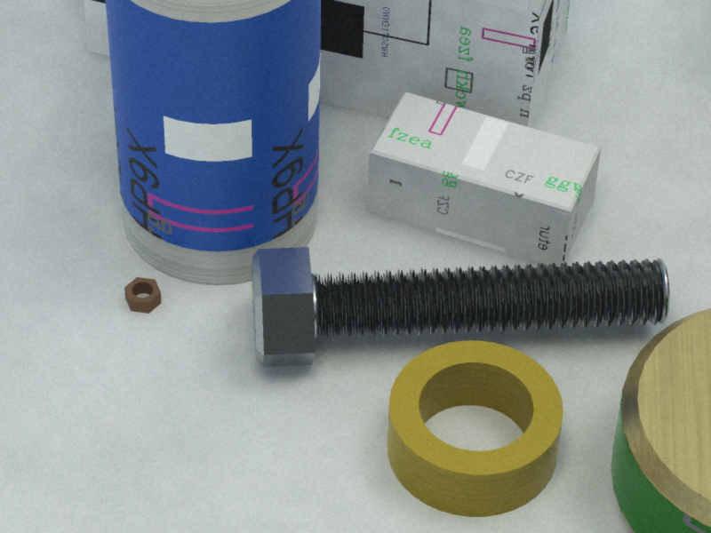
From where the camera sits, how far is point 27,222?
704 mm

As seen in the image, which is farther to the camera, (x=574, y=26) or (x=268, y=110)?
(x=574, y=26)

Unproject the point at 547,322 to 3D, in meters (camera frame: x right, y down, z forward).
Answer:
(0.056, 0.017, 0.665)

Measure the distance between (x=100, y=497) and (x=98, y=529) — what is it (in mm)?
11

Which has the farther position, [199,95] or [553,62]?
[553,62]

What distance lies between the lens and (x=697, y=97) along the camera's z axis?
74.9cm

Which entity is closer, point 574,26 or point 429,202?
point 429,202

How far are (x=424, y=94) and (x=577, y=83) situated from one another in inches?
2.27

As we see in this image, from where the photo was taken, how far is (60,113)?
73.8cm

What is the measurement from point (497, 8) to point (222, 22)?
0.114 metres

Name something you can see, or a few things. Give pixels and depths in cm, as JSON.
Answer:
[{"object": "box", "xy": [483, 179], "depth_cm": 68.2}]

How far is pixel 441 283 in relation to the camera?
659 millimetres

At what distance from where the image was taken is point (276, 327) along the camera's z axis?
64.6 cm

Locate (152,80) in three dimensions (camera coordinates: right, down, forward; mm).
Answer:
(-56, -52, 632)

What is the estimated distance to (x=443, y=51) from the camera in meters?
0.711

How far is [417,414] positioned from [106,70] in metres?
0.190

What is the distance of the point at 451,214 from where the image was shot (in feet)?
2.282

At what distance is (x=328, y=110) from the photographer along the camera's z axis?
29.19 inches
